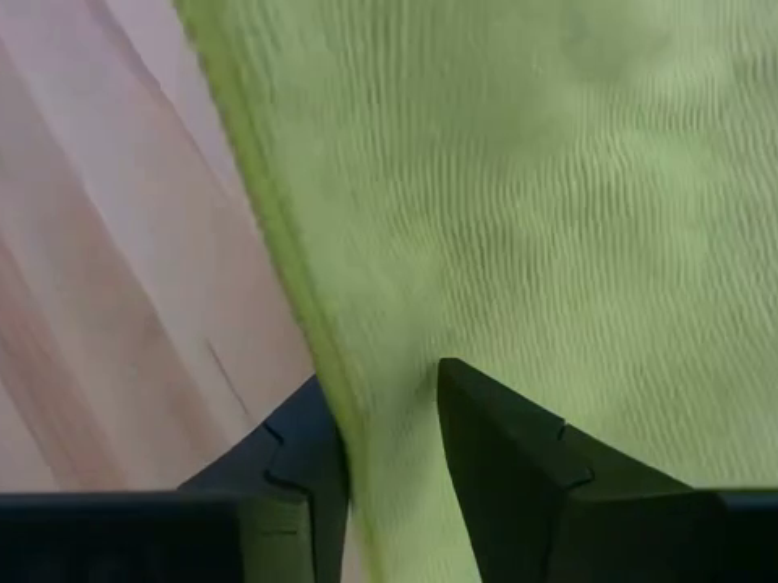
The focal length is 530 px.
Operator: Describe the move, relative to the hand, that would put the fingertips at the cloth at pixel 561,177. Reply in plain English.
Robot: Move 4.2 centimeters to the right, 3.5 centimeters up and 4.2 centimeters forward.
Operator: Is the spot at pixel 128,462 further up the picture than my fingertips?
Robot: No.
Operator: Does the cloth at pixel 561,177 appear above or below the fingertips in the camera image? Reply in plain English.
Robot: In the camera image, the cloth at pixel 561,177 is above the fingertips.
